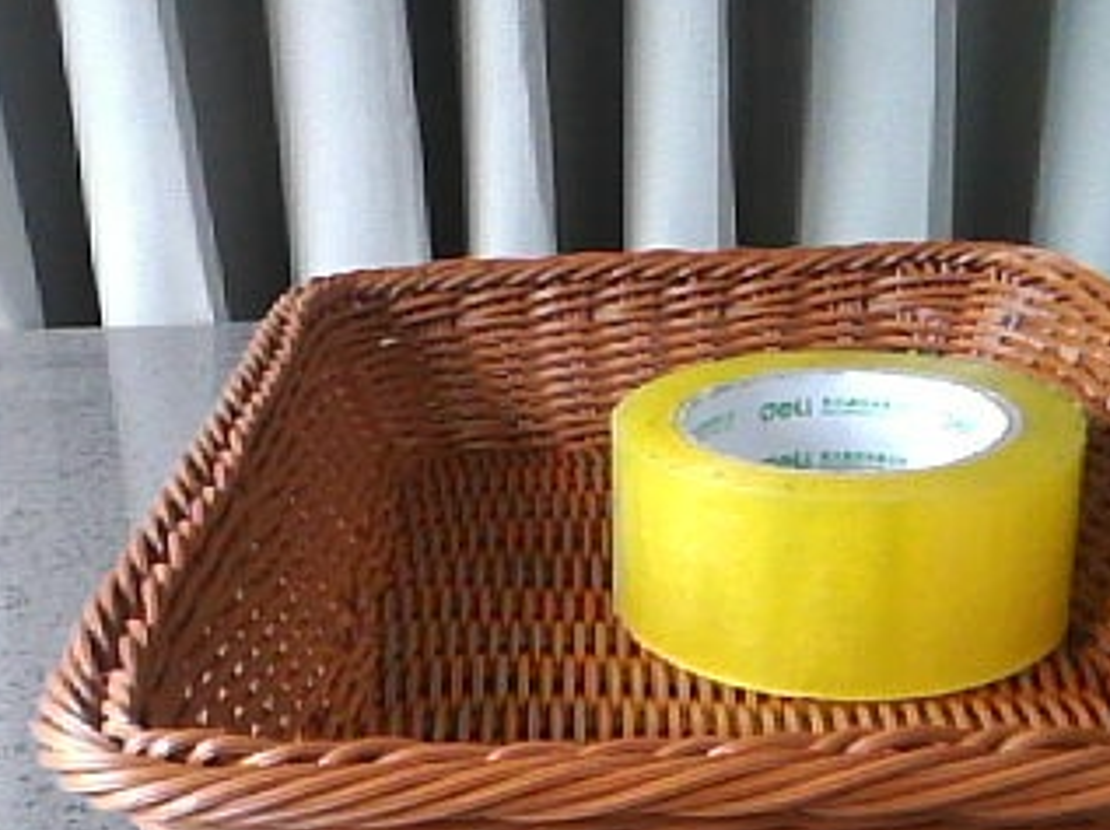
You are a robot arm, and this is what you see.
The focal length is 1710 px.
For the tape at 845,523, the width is 0.105 m.
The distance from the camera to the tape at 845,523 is 0.362 m.
